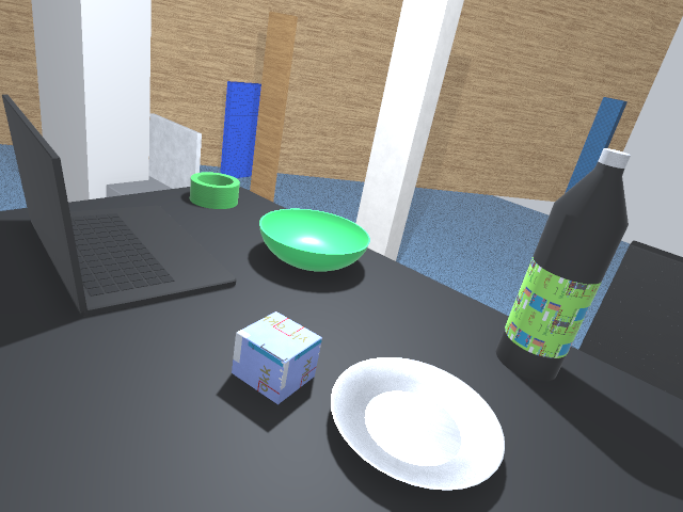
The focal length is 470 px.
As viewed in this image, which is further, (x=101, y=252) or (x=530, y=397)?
(x=101, y=252)

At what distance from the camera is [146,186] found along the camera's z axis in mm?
2556

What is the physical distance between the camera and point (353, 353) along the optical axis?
2.038 feet

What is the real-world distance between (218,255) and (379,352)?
339mm

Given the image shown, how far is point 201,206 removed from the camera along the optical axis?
3.240 ft

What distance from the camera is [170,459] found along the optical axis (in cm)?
42.6

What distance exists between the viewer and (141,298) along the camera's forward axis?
62.5 centimetres

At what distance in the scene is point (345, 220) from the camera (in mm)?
906

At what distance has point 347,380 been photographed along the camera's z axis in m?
0.54

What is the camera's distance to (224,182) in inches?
41.46

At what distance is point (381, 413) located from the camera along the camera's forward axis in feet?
1.72

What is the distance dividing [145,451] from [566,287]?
1.659 feet

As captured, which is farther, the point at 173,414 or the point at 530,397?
the point at 530,397

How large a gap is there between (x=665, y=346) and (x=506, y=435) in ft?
5.58

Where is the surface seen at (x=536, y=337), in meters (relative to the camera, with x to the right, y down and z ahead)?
(0.259, 0.108, 0.620)

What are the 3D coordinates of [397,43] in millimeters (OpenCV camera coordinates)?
(272, -1033, 2266)

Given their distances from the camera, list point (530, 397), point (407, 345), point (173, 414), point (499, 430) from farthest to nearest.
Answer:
1. point (407, 345)
2. point (530, 397)
3. point (499, 430)
4. point (173, 414)

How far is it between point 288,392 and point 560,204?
40.0 cm

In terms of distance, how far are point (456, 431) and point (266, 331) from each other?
24.0 cm

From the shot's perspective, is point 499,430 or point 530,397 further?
point 530,397

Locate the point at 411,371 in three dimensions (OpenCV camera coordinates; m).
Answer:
(0.087, 0.145, 0.583)

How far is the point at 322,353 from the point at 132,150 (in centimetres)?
229.8

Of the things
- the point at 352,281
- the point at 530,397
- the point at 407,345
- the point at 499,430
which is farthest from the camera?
the point at 352,281
